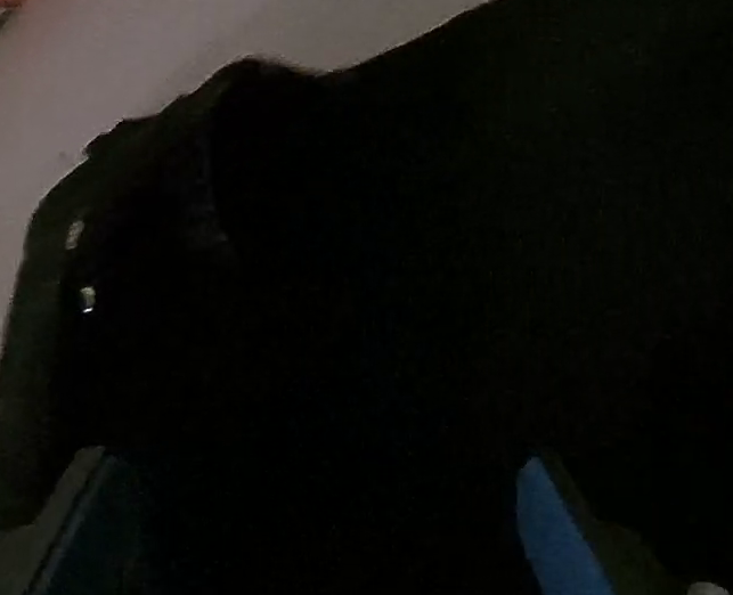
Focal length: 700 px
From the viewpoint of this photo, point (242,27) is 11.2 inches away.
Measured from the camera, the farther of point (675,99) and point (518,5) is point (518,5).
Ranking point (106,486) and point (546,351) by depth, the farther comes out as point (546,351).
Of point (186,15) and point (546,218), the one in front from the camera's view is point (546,218).
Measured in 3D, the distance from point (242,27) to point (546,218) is 7.4 inches.
